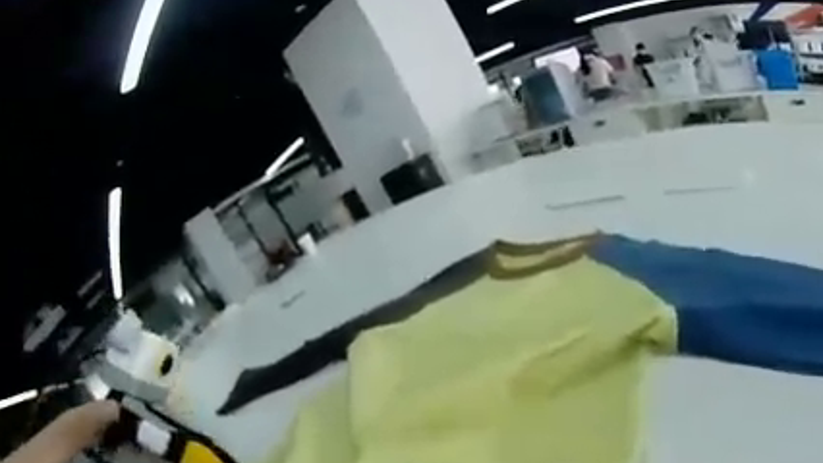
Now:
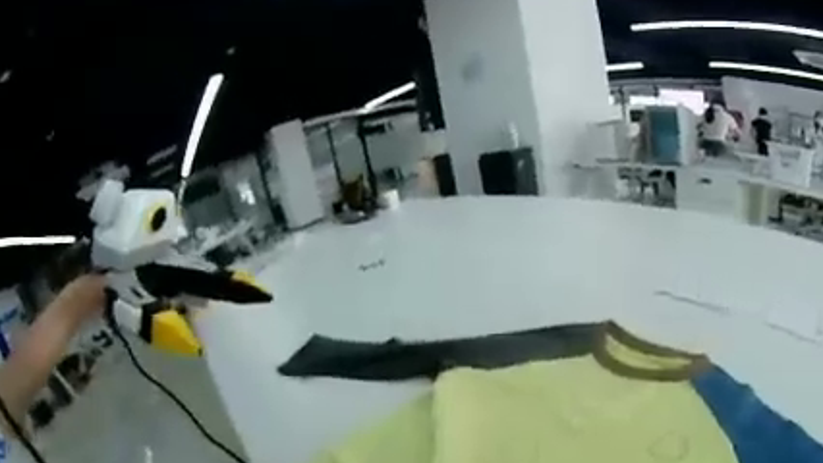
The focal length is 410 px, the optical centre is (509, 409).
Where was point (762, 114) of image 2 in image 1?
[640, 49]
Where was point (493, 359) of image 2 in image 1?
[392, 316]
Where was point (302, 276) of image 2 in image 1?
[234, 335]
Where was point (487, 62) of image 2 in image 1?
[361, 89]
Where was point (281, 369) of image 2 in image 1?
[220, 411]
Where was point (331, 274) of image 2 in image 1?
[260, 322]
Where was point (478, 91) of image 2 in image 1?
[362, 122]
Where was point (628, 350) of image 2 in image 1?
[521, 257]
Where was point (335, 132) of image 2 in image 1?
[246, 208]
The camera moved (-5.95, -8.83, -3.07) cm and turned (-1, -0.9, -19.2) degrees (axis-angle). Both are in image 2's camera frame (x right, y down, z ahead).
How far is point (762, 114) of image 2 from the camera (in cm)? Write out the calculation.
In image 1: (640, 49)
Lens distortion: too large to triangulate
Estimated depth: about 413.7 cm
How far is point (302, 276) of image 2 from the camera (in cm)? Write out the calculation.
In image 1: (234, 335)
Lens distortion: too large to triangulate
Estimated depth: about 96.8 cm
